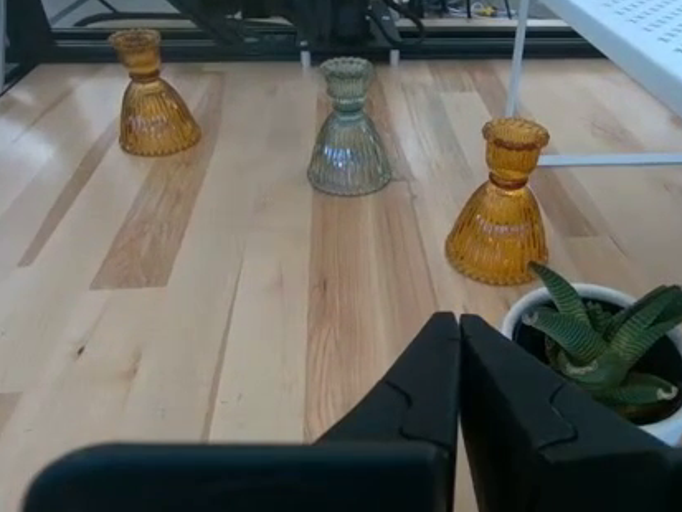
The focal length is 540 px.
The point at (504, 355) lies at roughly 0.08 metres from the camera.
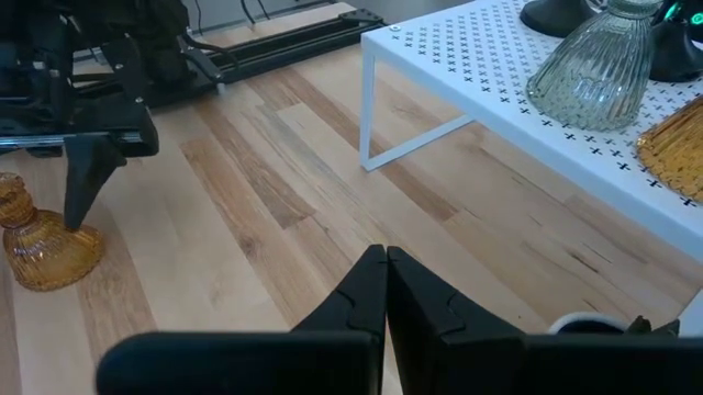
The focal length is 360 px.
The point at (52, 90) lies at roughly 0.27 metres from the camera.
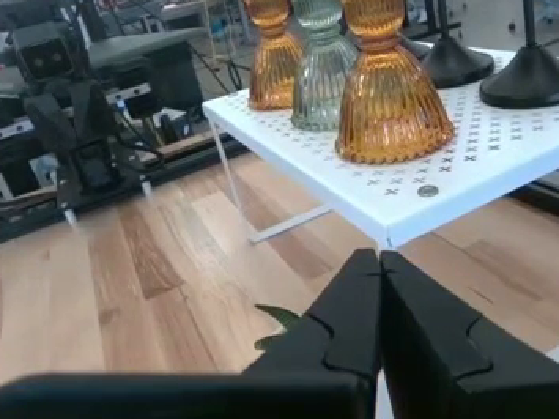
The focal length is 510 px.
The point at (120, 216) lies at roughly 0.69 metres from the camera.
